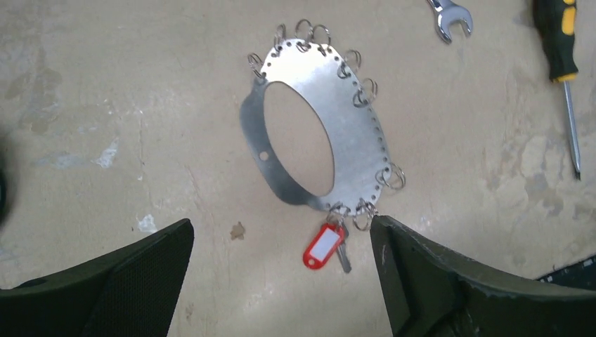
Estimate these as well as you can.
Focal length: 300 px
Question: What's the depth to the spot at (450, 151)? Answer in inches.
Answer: 11.4 inches.

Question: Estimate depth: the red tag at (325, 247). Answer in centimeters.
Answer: 27.3 centimeters.

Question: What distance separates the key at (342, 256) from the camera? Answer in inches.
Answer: 11.0 inches.

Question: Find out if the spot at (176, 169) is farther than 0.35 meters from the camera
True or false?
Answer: False.

